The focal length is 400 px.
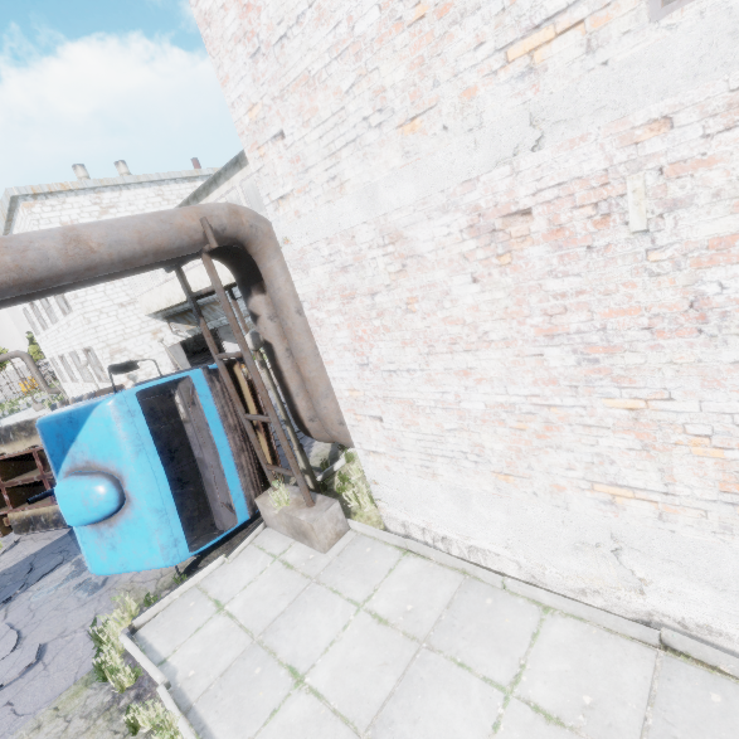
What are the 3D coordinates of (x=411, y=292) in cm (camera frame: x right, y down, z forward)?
(42, -78, 407)

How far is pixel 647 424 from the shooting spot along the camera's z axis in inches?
122

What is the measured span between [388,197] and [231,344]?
73.2 ft

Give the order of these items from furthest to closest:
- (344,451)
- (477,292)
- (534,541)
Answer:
1. (344,451)
2. (534,541)
3. (477,292)

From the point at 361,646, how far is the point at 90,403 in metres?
5.13

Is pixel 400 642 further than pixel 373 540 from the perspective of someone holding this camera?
No

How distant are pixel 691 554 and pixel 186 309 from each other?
79.1 ft

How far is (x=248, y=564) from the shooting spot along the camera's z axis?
6711mm

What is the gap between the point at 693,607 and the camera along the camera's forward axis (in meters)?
3.51

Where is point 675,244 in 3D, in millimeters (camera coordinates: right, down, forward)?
(1947, -795, 2516)

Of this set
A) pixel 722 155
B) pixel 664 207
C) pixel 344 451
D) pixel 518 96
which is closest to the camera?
pixel 722 155

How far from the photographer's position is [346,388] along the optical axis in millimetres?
5478

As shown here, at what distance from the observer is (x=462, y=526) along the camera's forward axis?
5.10 metres

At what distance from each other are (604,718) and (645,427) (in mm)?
2443

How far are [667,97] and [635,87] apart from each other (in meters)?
0.19

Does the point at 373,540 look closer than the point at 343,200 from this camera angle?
No

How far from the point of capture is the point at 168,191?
22351 mm

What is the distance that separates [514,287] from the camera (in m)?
3.33

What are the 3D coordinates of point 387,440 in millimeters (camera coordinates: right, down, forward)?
(237, 930, 5373)

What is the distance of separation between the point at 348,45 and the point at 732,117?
286 centimetres

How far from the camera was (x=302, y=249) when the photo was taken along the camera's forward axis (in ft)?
16.0

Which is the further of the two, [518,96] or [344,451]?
[344,451]

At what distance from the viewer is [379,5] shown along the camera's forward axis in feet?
10.1
